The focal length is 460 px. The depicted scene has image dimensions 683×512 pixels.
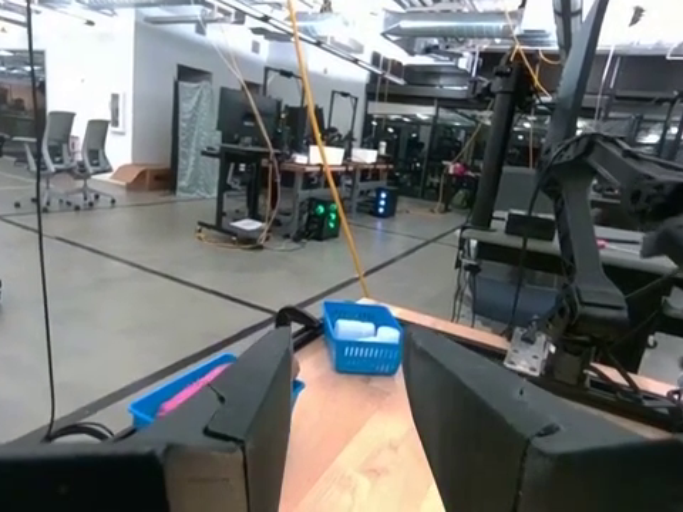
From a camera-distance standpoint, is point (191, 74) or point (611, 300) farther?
point (191, 74)

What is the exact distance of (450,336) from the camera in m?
0.818

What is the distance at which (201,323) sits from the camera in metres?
2.755

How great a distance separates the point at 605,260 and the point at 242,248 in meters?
3.736

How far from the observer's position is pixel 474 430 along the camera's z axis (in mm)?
72

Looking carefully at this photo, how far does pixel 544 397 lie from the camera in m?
0.071

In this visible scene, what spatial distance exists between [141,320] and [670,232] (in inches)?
106.03

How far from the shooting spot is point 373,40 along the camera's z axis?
5479mm

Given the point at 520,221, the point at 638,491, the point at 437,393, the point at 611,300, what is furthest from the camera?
the point at 520,221

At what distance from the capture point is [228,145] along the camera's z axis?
4.330 metres

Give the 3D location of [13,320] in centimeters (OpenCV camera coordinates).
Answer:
(-182.3, 35.9, 240.0)

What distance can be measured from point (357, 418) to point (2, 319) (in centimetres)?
265.7

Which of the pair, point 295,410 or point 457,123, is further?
point 457,123

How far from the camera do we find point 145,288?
3.145 metres

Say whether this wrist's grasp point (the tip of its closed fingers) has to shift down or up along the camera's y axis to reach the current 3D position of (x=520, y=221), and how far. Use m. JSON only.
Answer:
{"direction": "up", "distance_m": 0.105}

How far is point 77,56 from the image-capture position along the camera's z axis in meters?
5.436

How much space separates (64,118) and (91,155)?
0.553m

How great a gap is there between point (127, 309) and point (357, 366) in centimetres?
252.3

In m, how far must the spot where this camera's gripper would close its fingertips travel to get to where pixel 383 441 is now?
0.453

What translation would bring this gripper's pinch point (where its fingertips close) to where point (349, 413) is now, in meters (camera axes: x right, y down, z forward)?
(0.007, 0.173, 0.456)

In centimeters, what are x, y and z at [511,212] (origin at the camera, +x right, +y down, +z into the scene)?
(41.9, -10.8, 118.2)

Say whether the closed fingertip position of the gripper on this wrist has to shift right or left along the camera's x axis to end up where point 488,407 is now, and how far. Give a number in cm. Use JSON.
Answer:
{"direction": "right", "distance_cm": 2.0}

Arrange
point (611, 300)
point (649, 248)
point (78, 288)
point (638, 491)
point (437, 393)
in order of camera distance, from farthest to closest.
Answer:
point (78, 288) → point (611, 300) → point (649, 248) → point (437, 393) → point (638, 491)

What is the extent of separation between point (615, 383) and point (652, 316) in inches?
15.83

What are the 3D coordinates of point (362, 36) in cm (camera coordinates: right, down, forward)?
(23.0, -258.3, 545.9)

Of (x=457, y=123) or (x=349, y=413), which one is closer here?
(x=349, y=413)

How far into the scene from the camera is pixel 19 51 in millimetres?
4703
